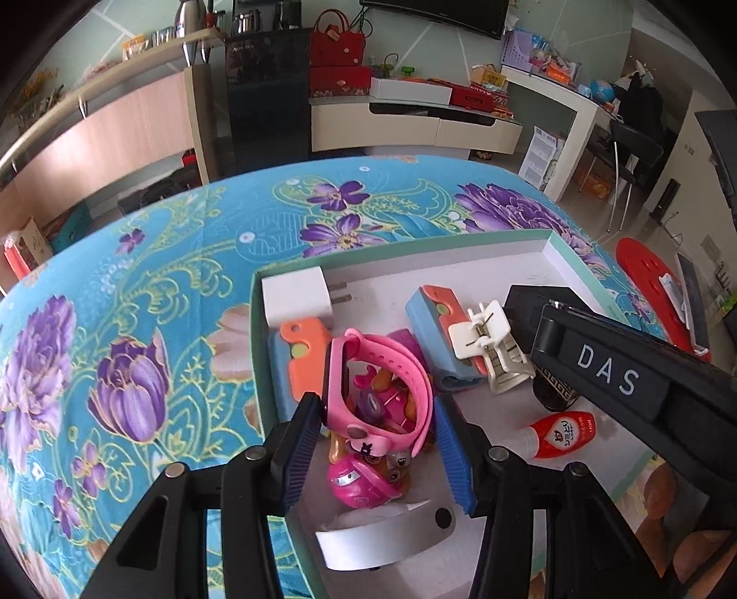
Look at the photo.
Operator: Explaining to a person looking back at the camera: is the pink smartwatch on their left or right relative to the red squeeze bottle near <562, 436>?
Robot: Right
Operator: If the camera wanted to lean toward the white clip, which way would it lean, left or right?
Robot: Right
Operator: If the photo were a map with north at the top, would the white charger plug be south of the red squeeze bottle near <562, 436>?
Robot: No
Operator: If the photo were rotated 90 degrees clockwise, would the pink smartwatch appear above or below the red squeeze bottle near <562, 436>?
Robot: Above
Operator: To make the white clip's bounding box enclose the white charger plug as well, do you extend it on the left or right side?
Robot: Left
